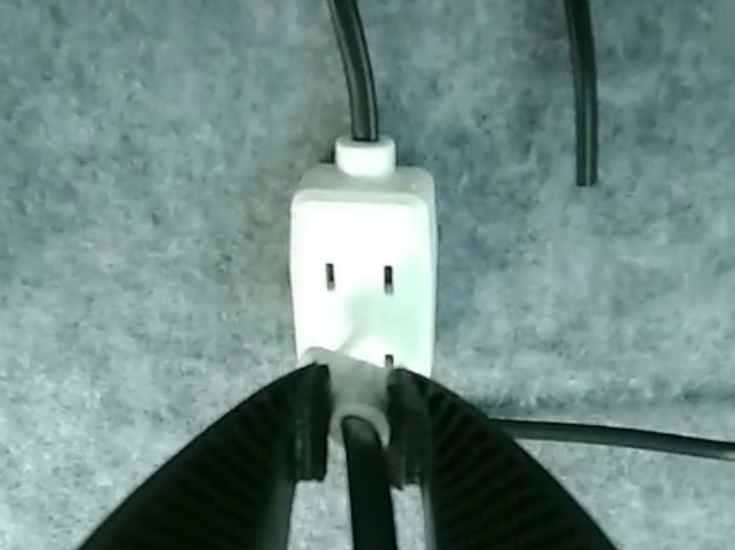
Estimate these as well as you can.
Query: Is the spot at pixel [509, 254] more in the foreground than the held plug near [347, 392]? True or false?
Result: False
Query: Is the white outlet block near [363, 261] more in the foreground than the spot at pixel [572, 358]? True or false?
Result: True
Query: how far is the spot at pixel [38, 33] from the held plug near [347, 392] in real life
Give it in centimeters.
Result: Roughly 9.6 cm in a straight line.
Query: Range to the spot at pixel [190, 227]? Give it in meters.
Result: Roughly 0.167 m.
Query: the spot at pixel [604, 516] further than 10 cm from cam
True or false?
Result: True
